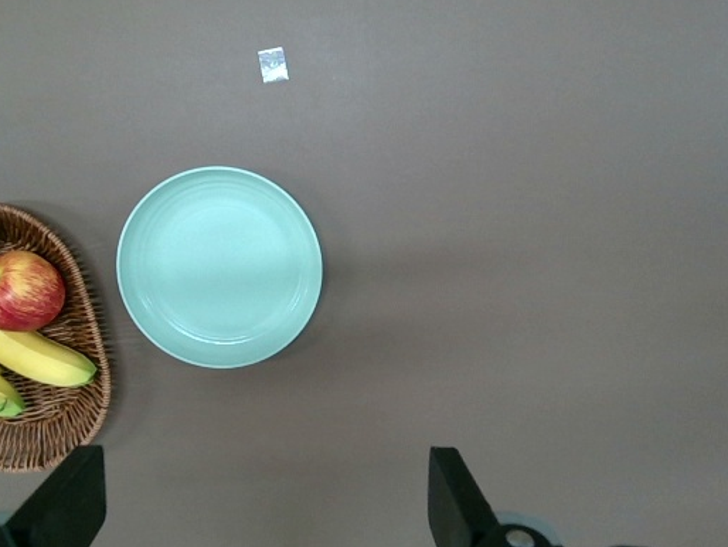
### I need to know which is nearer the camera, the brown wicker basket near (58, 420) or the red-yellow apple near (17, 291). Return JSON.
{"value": "red-yellow apple"}

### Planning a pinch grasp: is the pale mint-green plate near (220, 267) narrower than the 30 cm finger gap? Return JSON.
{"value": true}

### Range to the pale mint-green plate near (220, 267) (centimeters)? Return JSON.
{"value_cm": 54.6}

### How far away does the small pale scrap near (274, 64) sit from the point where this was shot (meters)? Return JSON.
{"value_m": 0.516}

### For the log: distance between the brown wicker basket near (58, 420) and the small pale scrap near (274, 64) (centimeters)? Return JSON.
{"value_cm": 42.1}

